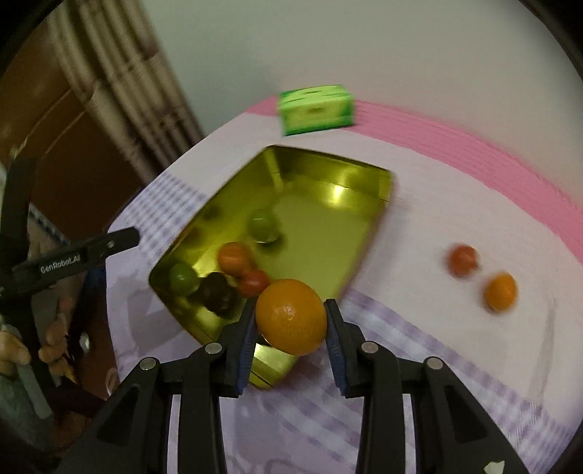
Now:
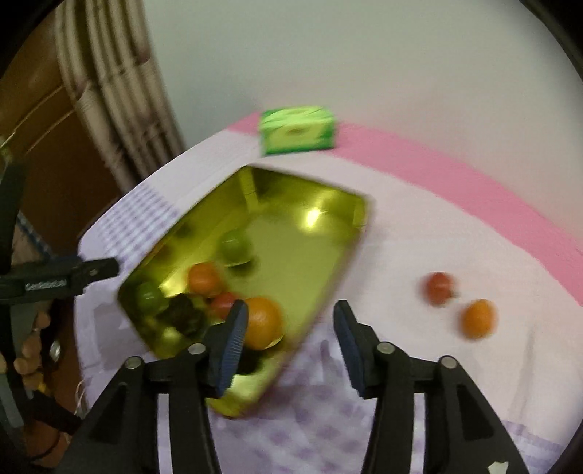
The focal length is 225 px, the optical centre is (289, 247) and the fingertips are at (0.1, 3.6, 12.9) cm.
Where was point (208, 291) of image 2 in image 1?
[238, 269]
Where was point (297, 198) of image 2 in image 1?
[322, 175]
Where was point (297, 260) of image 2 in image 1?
[325, 235]
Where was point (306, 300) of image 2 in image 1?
[334, 274]
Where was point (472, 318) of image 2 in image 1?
[495, 292]
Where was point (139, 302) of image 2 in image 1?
[171, 284]
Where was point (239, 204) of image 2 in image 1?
[266, 184]
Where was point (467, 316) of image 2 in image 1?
[490, 289]
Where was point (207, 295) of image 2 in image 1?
[237, 274]
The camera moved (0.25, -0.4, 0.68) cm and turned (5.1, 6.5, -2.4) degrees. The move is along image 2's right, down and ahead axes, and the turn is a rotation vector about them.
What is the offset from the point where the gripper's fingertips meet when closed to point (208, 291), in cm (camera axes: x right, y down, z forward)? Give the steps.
Match in image 1: (238, 269)
Lens distortion: small
With the camera's turn undone = (238, 269) rotated by (-5.1, -6.5, 2.4) degrees = (208, 288)
Disparity in y = 288 - 291 = -3 px, too small to triangulate
Estimated depth ≈ 19.7 cm
Right of the camera ≈ -7.6 cm
Down from the camera ≈ 4.1 cm
Offset = (right, down, depth) - fingertips = (-7.6, 4.1, 19.7) - (0.1, 3.6, 12.9) = (-7.7, 0.5, 6.8) cm
Between the fingers? no
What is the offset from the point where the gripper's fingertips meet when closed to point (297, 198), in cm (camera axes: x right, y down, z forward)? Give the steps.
Match in image 1: (322, 175)
Lens distortion: small
With the camera's turn undone = (322, 175) rotated by (-5.1, -6.5, 2.4) degrees = (298, 198)
Disparity in x = 298 - 297 = 1 px, too small to triangulate
Estimated depth ≈ 27.4 cm
Right of the camera = (x - centre x) · depth / focal length = (297 - 289) · 27.4 / 225 = 1.0 cm
Down from the camera = (y - centre y) · depth / focal length = (198 - 247) · 27.4 / 225 = -6.0 cm
Offset = (right, down, depth) - fingertips = (1.0, -6.0, 27.4) - (0.1, 3.6, 12.9) = (0.9, -9.6, 14.5) cm
Between the fingers? no
